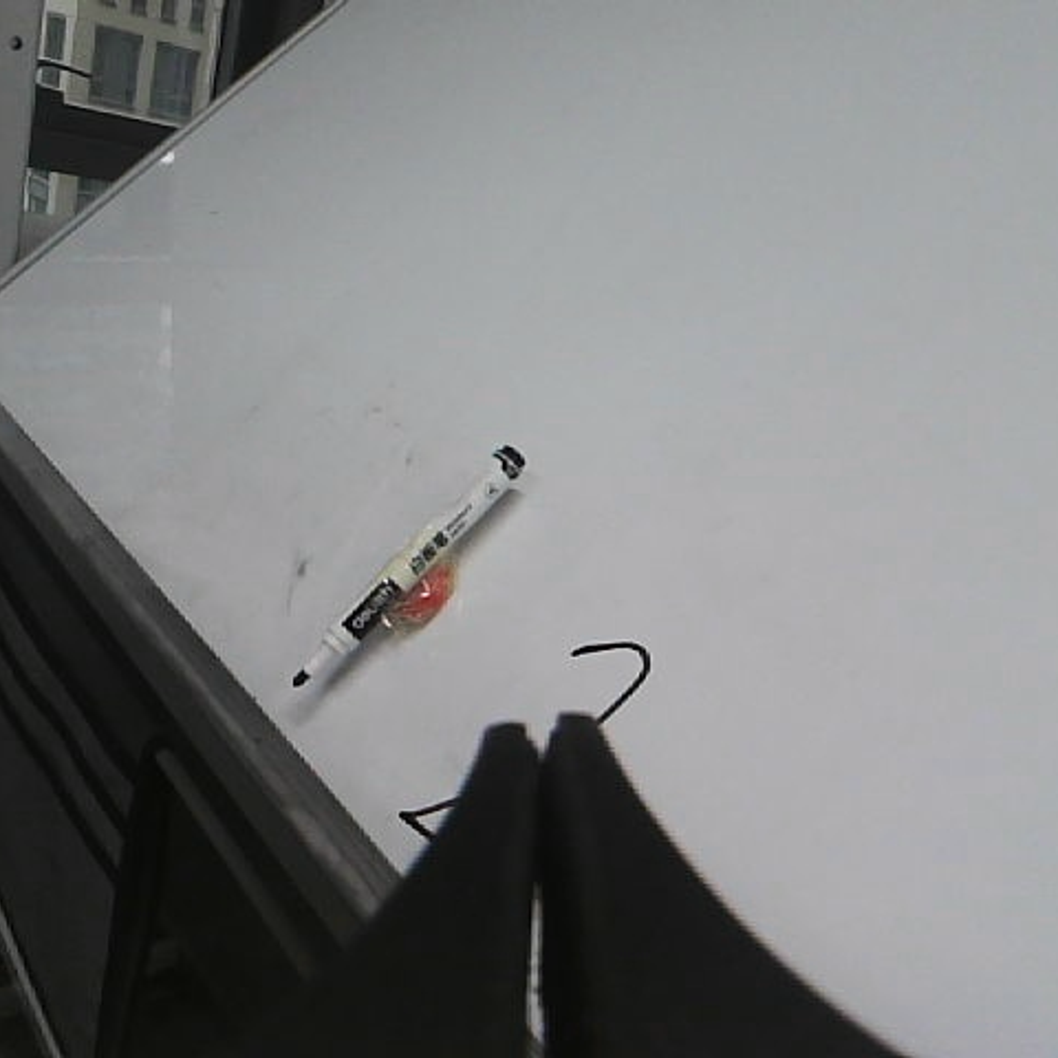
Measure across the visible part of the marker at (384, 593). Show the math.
Physical size ≈ 13.5 cm
Edges: (295, 686), (520, 452)
Size in pixels = sqrt((520 - 295)^2 + (686 - 452)^2) = 325 px
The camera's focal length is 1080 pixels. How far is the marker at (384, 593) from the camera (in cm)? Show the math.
Depth = focal length * physical size / size in pixels = 1080 * 13.5 / 325 = 44.9 cm
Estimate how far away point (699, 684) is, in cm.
38.6
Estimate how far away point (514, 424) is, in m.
0.513
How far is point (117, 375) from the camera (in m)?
0.706
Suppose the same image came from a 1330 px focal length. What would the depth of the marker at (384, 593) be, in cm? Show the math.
Depth = focal length * physical size / size in pixels = 1330 * 13.5 / 325 = 55.2 cm
